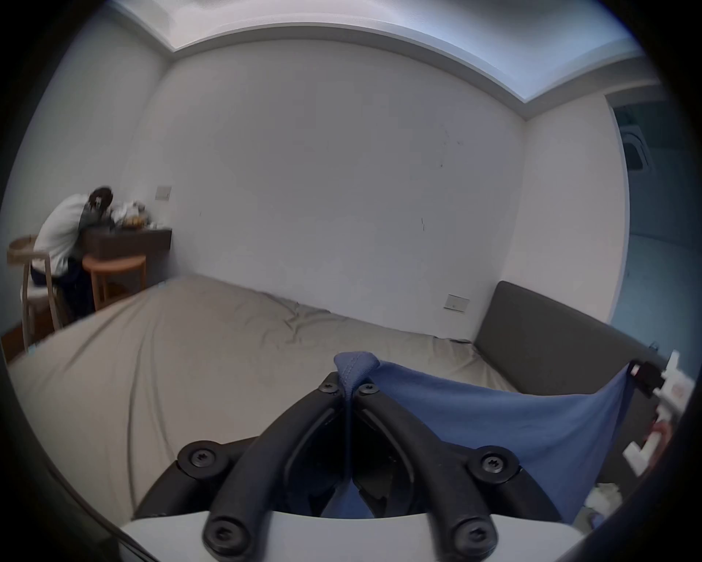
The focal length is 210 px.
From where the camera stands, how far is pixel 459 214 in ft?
3.644

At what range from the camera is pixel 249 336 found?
0.750 meters

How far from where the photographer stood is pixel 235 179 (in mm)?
1043

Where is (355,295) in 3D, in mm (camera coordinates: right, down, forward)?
(22, 78, 1213)

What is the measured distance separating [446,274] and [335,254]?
679 mm

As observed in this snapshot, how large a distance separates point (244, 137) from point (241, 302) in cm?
100.8

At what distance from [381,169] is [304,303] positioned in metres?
0.895

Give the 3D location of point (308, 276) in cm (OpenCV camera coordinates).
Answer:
(-24.6, -3.3, 118.4)

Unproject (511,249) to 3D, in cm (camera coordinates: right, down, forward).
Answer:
(109.9, -22.5, 114.6)

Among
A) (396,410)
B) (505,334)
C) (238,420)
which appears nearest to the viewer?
(396,410)

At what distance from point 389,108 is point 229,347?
148.3cm

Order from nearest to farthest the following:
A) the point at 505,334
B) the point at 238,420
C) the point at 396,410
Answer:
the point at 396,410
the point at 238,420
the point at 505,334

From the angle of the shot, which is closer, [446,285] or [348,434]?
[348,434]

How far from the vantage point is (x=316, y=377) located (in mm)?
654

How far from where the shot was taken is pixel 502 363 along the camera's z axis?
92.9cm

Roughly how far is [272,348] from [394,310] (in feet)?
2.490

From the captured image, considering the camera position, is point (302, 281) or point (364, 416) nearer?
point (364, 416)

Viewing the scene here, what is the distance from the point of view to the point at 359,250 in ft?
3.797

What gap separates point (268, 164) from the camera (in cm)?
103.3

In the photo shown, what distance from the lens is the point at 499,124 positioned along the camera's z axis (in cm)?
94.9

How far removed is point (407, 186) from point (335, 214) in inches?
17.26

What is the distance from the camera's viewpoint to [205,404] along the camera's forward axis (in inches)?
15.28
